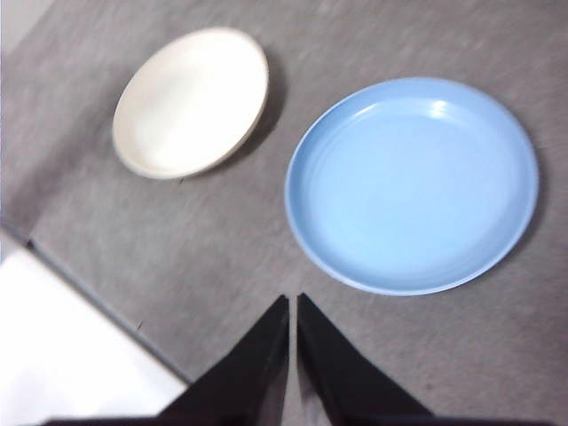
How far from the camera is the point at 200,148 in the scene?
0.446m

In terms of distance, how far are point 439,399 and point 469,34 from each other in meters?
0.336

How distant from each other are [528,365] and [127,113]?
18.89 inches

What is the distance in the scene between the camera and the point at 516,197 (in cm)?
31.2

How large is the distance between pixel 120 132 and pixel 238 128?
15.2 centimetres

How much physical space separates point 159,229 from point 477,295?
12.29 inches

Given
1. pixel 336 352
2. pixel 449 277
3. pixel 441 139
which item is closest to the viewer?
pixel 336 352

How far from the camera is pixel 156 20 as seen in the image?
0.578 meters

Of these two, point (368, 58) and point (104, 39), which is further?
point (104, 39)

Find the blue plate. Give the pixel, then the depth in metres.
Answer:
(413,185), 0.351 metres

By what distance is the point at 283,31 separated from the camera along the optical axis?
483 millimetres

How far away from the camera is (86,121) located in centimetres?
54.2

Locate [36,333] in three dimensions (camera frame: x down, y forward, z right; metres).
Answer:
(0.129, 0.425, -0.269)

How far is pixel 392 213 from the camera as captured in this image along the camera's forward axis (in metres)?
0.348

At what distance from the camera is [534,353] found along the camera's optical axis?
27.9 centimetres

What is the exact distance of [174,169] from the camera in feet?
1.449

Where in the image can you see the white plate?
[191, 101]

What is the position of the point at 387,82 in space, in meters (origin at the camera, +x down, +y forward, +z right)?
(-0.120, 0.375, 0.090)

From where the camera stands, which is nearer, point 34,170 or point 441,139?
point 441,139
